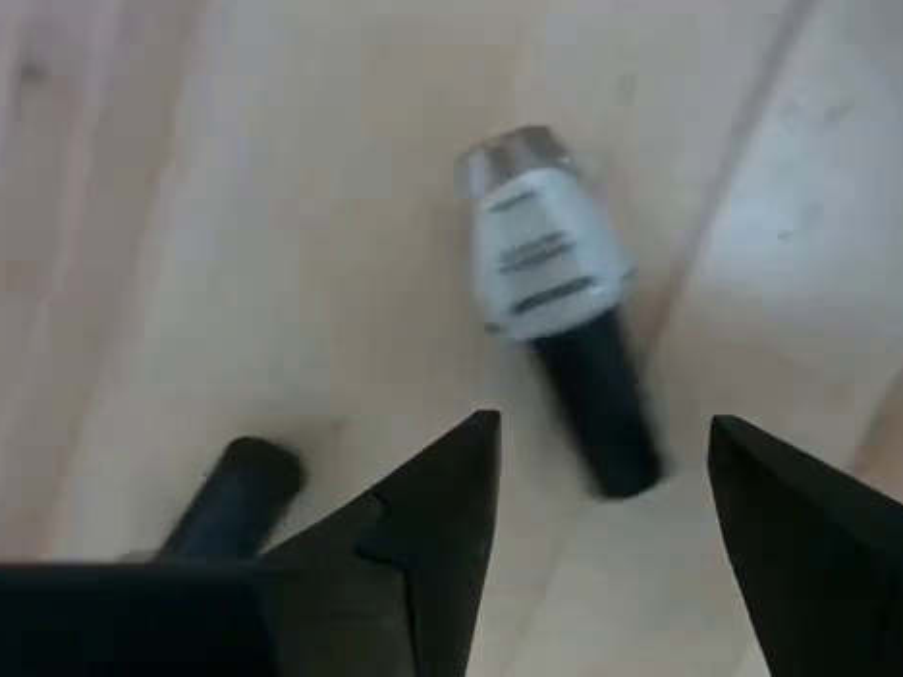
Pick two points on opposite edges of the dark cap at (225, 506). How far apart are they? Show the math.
True size ≈ 1.5 cm
Opposite edges: (199, 489), (268, 535)
Apparent size = √((268 − 199)² + (535 − 489)²) = 83 px
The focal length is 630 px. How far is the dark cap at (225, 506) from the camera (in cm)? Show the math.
Distance = focal length × true size / apparent size = 630 × 1.5 / 83 = 11.4 cm
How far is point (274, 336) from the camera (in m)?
0.113
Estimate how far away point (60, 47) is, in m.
0.103
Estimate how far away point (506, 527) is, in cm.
12.0
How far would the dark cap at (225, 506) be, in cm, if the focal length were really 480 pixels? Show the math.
Distance = focal length × true size / apparent size = 480 × 1.5 / 83 = 8.7 cm
